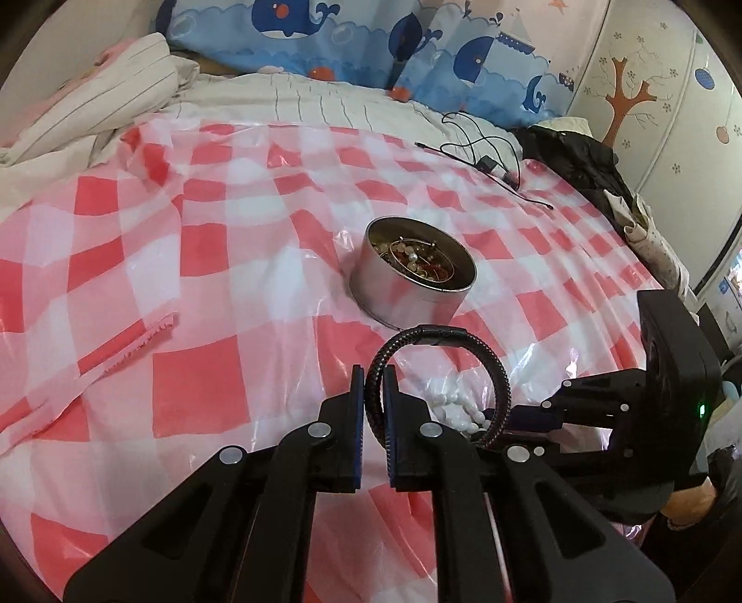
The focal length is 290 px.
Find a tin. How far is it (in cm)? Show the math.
Position in the image: (412, 278)
Opposite edges: (357, 257), (465, 296)
Size in pixels = √((465 − 357)² + (296 − 257)²) = 115 px
Physical size ≈ 8.6 cm
Distance from the camera = focal length × physical size ÷ size in pixels = 290 × 8.6 ÷ 115 = 21.7 cm
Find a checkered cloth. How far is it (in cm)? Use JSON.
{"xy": [195, 297], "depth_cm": 16.1}
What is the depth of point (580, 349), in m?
0.252
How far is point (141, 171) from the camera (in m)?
0.216
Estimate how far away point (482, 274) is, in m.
0.284
